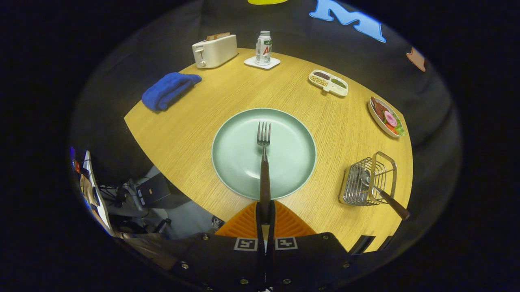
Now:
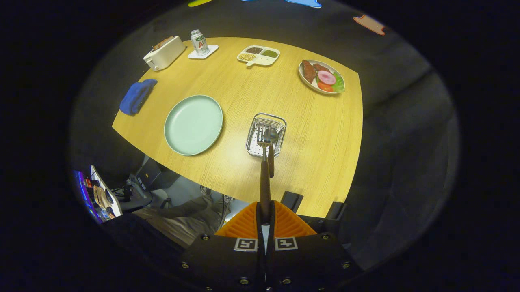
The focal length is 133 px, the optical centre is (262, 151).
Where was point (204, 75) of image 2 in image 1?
[274, 88]
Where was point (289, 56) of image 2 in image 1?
[355, 91]
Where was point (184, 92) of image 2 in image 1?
[246, 101]
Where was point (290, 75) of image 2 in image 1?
[362, 112]
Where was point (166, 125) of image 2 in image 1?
[216, 138]
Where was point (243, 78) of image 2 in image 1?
[322, 103]
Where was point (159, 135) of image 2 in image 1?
[196, 151]
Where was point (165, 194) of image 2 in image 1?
[165, 213]
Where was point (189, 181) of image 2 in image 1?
[200, 210]
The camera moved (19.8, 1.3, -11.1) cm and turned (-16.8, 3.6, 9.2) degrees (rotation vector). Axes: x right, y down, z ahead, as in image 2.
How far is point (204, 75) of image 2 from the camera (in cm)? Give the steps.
Same point in image 1: (274, 88)
Lens distortion: too large to triangulate
Depth by eye ≈ 41.0 cm
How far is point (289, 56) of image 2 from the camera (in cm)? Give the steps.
Same point in image 1: (355, 91)
Lens distortion: too large to triangulate
Depth by eye ≈ 44.0 cm
